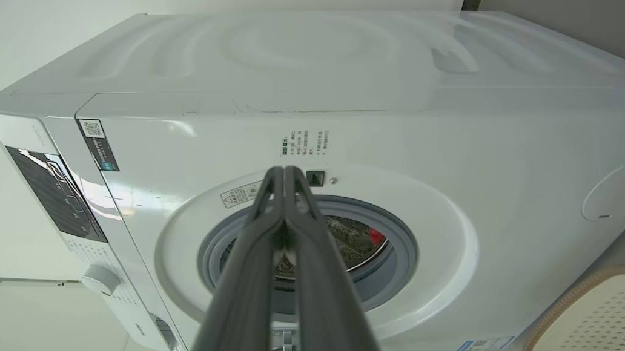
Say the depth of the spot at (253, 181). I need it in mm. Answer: 359
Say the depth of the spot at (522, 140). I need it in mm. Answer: 329
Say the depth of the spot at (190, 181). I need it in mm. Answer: 326
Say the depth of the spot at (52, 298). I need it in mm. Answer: 1308
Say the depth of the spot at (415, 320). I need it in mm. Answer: 593
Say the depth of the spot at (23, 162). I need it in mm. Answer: 314
